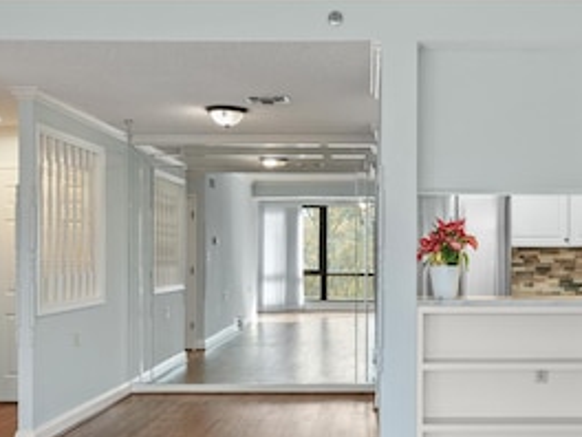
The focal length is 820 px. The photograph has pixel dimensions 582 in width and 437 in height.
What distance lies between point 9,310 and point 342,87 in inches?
151

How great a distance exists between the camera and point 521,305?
14.3ft

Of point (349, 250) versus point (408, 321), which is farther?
point (349, 250)

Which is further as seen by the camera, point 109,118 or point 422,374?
point 109,118

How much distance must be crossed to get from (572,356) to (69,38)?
10.7ft

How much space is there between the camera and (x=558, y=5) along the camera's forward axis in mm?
4328

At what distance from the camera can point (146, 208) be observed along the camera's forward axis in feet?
26.9

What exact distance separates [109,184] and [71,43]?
296cm

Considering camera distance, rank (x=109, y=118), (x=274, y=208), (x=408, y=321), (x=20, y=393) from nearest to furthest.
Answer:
(x=408, y=321)
(x=20, y=393)
(x=109, y=118)
(x=274, y=208)

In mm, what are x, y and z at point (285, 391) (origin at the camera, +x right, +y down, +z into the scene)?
(-41, 1657, 7850)

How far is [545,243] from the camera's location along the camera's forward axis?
5.67 meters

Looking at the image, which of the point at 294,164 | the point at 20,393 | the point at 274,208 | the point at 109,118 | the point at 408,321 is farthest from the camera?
the point at 274,208

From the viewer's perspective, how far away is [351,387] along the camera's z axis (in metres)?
7.82

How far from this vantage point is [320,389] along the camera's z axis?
7.84 metres

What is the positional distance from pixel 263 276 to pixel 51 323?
30.1 ft

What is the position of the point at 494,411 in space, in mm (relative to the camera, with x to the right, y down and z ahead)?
(1147, 1084, 4486)

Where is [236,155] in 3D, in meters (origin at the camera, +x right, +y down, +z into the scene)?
(-0.51, -0.61, 8.18)

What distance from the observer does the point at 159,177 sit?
890 centimetres

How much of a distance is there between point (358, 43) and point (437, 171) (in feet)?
2.70

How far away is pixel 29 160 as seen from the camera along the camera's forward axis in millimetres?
6056

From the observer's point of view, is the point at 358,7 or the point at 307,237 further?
the point at 307,237

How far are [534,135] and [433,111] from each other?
1.93ft

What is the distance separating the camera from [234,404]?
7.45 m
